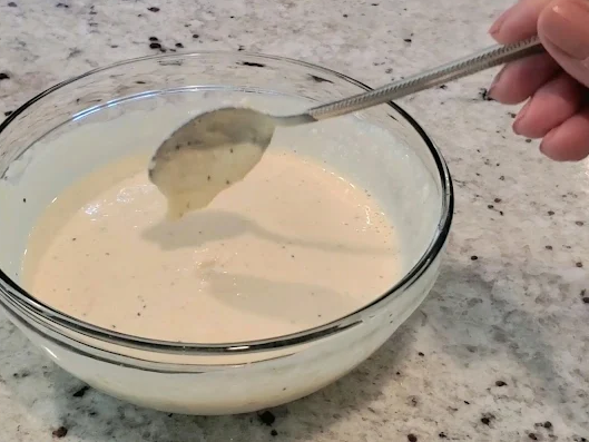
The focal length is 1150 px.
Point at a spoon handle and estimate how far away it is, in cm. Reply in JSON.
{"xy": [430, 77], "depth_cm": 38.3}
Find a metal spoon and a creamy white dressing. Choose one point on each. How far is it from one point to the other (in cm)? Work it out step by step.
Metal spoon: at (252, 130), depth ≈ 43.7 cm
Creamy white dressing: at (214, 252), depth ≈ 45.5 cm
Difference across the image ≈ 4.9 cm
Depth difference = 45.5 - 43.7 = 1.8 cm
Straight-line distance = sqrt(difference across the image^2 + depth difference^2) = sqrt(4.9^2 + 1.8^2) = 5.2 cm
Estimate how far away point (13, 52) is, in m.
0.584
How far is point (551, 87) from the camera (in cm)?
40.3
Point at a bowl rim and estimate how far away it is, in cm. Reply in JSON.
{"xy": [193, 345], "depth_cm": 35.1}
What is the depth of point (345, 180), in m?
0.506
